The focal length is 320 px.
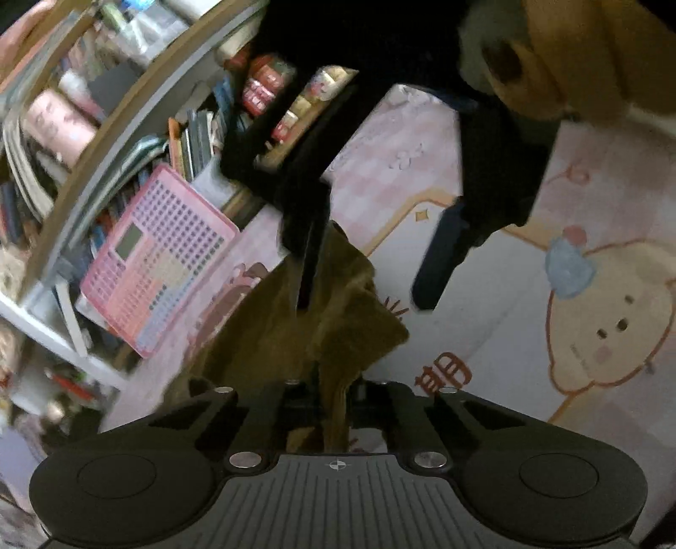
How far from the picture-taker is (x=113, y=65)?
315mm

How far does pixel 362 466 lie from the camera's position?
59 millimetres

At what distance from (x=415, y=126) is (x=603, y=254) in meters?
0.284

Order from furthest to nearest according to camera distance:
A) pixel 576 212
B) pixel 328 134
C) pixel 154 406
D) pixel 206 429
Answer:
pixel 154 406 → pixel 576 212 → pixel 328 134 → pixel 206 429

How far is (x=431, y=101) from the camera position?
35.4 cm

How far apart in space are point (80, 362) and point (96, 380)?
127mm

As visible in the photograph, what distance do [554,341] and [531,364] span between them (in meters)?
0.016

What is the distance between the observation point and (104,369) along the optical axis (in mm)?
548

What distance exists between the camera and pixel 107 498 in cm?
3.8

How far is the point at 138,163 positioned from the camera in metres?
0.443

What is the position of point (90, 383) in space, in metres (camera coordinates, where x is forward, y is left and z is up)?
(0.599, 0.636, -0.234)

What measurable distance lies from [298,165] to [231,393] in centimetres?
7.5

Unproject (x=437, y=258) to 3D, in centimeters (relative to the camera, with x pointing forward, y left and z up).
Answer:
(13.3, -4.3, 1.4)

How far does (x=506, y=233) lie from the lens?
7.09 inches

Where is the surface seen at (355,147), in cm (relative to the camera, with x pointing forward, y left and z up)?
(41.6, -2.3, 20.5)

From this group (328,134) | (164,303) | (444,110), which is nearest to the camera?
(328,134)

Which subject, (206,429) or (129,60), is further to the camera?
(129,60)

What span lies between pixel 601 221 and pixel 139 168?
62.0cm

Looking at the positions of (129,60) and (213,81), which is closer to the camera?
(129,60)

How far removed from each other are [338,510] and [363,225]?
266mm

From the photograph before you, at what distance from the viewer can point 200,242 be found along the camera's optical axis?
506mm

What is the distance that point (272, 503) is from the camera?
0.047m

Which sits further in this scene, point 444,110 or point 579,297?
point 444,110
